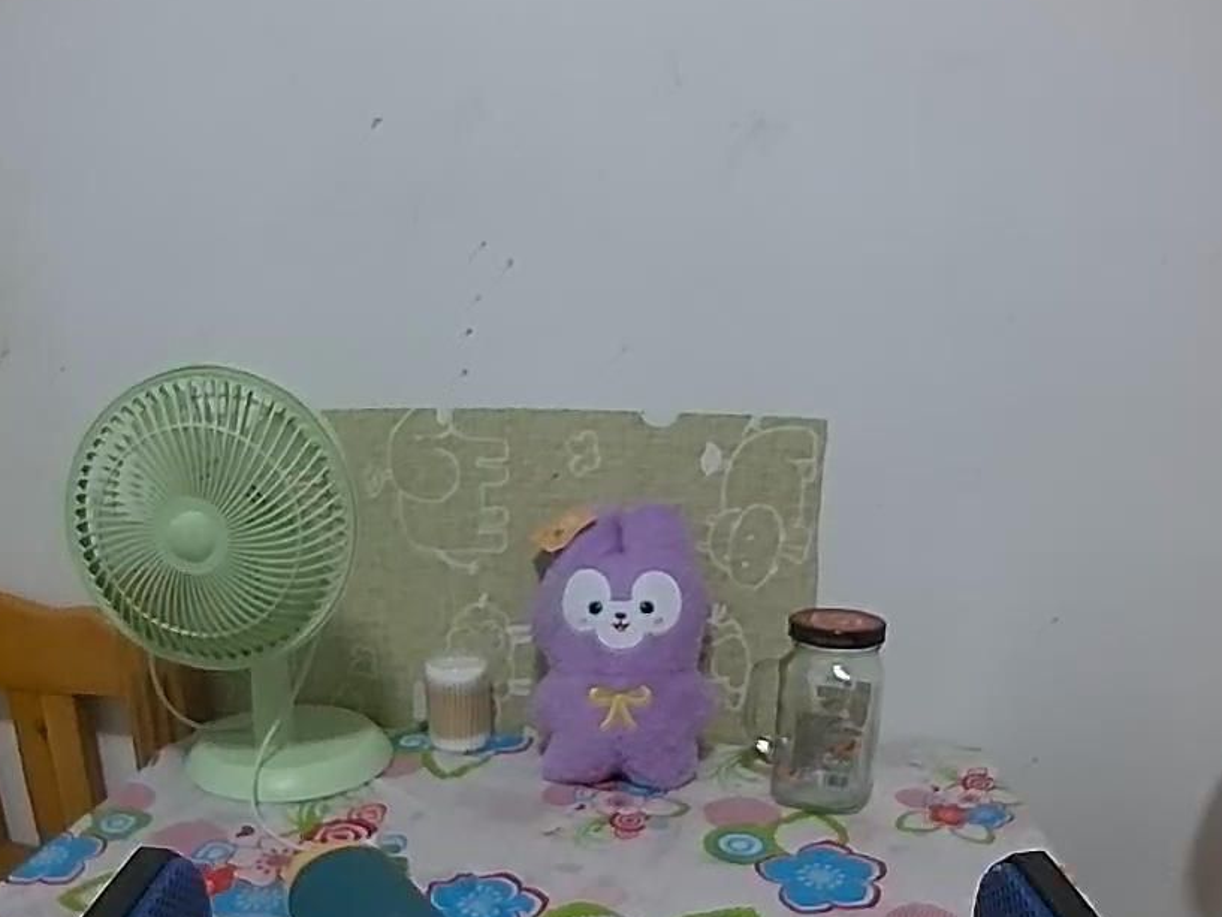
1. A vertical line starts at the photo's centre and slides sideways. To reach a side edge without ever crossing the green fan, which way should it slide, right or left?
right
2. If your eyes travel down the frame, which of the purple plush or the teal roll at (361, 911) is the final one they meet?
the teal roll
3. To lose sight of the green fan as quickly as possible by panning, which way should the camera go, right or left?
right
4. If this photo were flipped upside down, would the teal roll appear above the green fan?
yes
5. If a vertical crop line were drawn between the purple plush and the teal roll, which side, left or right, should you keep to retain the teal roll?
left
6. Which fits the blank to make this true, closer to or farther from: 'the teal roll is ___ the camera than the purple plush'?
closer to
